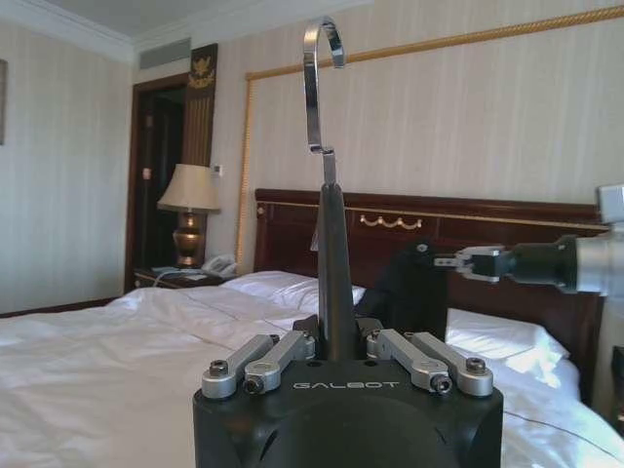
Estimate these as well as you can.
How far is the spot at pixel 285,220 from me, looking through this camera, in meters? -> 2.472
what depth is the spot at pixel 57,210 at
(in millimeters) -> 3223
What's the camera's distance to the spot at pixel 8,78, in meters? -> 2.863
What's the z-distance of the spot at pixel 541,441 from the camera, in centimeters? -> 78.9
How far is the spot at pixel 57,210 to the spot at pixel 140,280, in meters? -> 1.330
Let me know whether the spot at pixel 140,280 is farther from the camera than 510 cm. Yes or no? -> no
